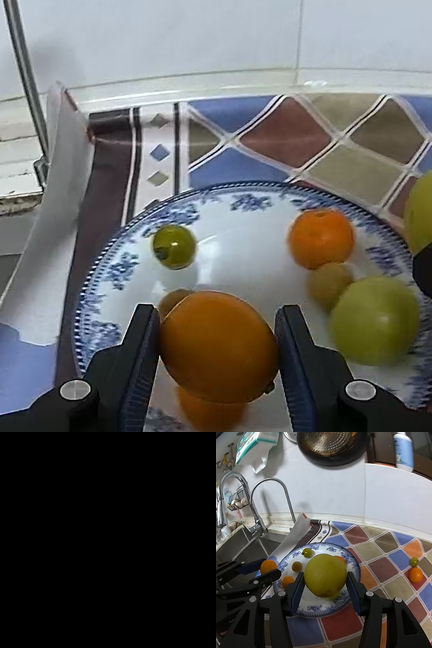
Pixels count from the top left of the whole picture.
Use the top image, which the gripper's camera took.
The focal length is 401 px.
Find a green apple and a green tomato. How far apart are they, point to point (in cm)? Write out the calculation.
Green apple: at (375, 319), depth ≈ 17.7 cm
Green tomato: at (174, 245), depth ≈ 23.7 cm
Difference across the image ≈ 10.6 cm
Depth difference = 23.7 - 17.7 = 6.0 cm
Distance = √(difference across the image² + depth difference²) = √(10.6² + 6.0²) = 12.2 cm
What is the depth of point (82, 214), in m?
0.29
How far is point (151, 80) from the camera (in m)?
0.34
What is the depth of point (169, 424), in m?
0.17
